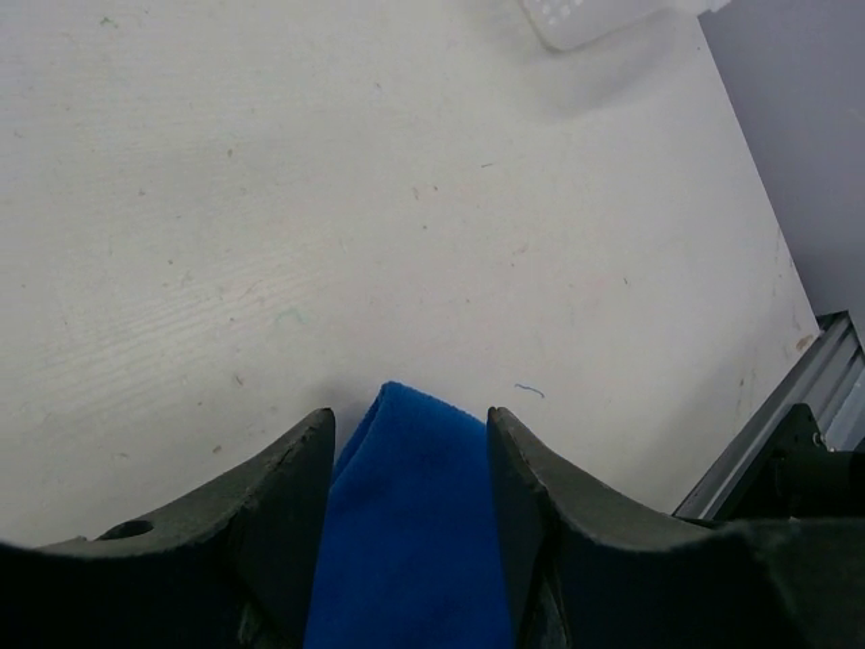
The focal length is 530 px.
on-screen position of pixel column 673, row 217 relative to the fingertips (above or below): above
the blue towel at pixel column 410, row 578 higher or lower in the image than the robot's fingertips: lower
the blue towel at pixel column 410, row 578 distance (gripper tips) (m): 0.129
